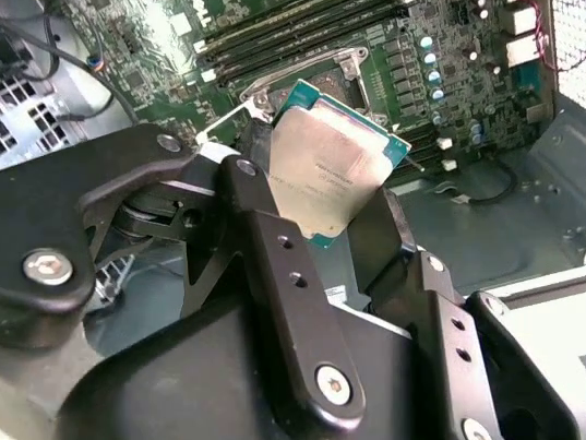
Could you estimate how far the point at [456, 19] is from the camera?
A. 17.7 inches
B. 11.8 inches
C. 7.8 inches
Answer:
B
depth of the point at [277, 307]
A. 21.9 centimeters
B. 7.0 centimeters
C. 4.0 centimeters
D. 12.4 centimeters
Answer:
B
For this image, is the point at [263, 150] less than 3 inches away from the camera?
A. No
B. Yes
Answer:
A
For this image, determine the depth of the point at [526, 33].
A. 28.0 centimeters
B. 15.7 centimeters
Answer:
A
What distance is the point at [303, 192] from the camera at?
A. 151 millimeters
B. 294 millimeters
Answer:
A
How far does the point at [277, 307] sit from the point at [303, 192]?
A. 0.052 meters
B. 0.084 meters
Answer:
B
